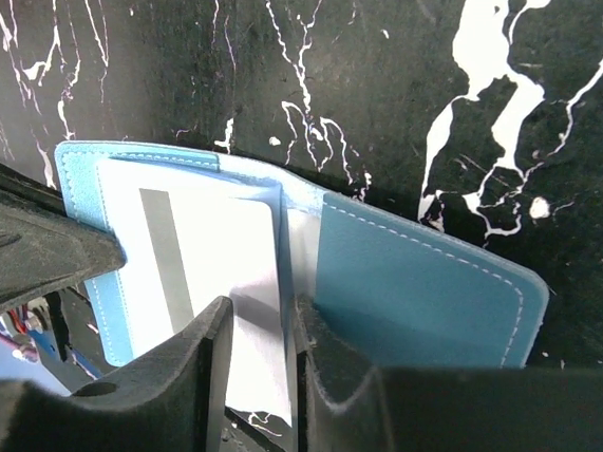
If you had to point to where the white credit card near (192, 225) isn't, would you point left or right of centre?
Right.

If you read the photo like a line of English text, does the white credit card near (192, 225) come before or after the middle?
Before.

